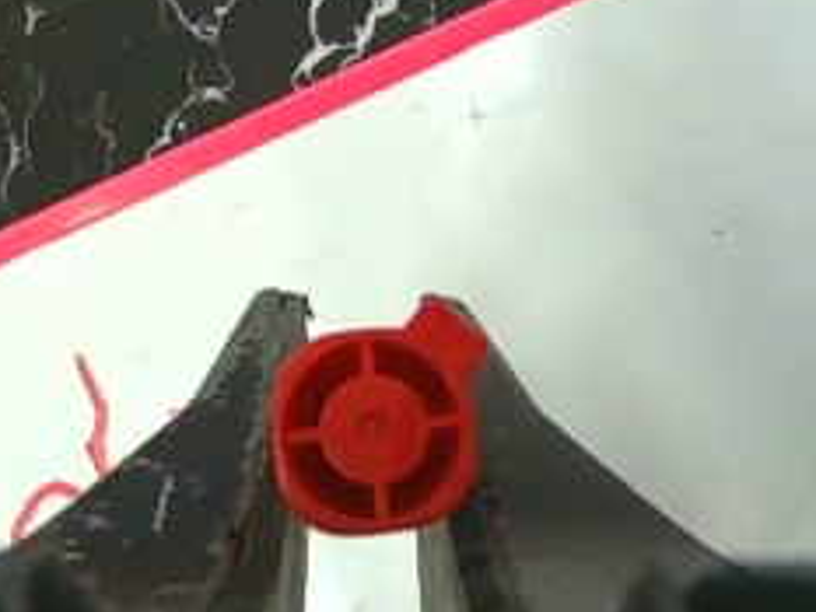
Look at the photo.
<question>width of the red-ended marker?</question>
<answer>1.4 centimeters</answer>
